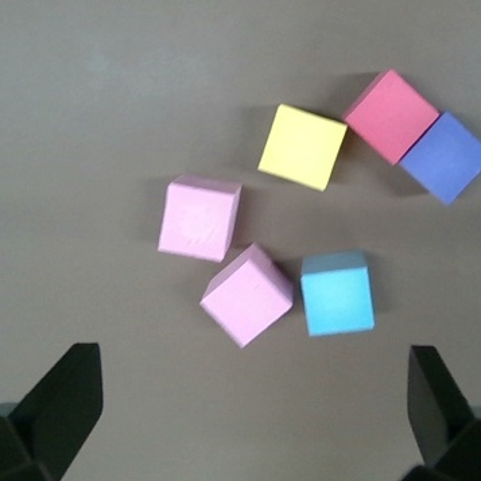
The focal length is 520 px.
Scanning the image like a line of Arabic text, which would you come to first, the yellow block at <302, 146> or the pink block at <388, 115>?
The pink block.
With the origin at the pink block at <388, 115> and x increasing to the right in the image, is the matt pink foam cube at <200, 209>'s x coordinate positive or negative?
Negative.
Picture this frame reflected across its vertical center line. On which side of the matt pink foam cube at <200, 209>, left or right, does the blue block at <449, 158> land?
Left.
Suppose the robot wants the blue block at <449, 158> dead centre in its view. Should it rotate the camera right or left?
Right.
